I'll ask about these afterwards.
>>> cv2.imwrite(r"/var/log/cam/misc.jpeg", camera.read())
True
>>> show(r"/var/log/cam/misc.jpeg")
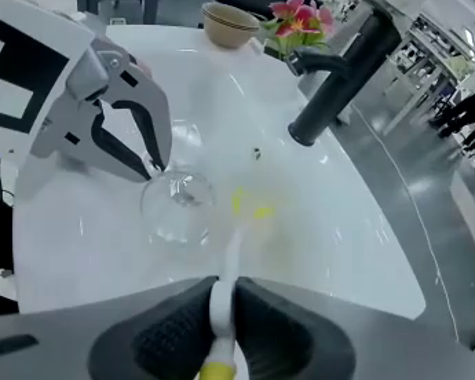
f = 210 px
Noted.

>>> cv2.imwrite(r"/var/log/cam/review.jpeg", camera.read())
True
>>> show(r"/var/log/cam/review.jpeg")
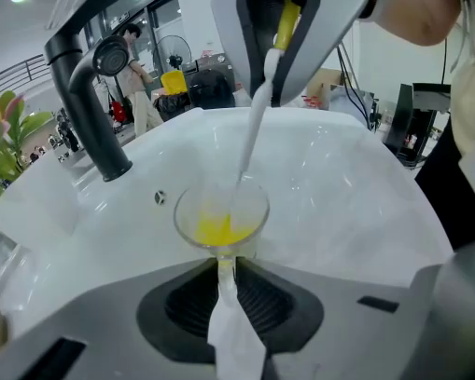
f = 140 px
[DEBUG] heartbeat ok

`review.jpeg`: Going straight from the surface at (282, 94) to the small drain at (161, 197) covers 0.151 meters.
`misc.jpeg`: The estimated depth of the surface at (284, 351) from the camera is 0.068 meters.
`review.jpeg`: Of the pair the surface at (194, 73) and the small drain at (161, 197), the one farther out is the surface at (194, 73).
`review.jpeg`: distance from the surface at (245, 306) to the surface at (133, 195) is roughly 0.151 meters
